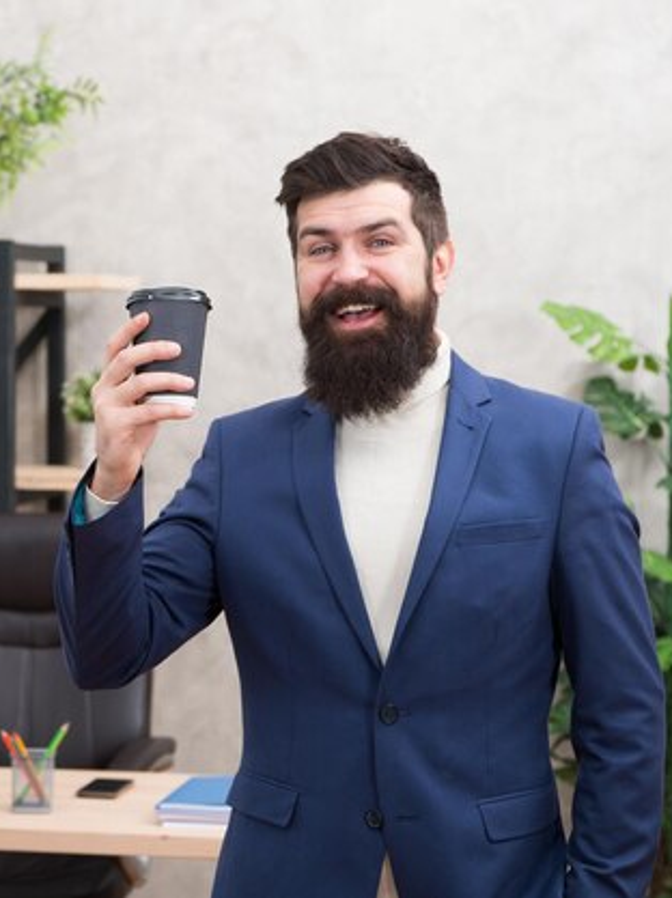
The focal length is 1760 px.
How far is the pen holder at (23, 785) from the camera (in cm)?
273.0
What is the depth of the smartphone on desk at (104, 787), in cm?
287.9
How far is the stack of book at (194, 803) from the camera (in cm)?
263.5
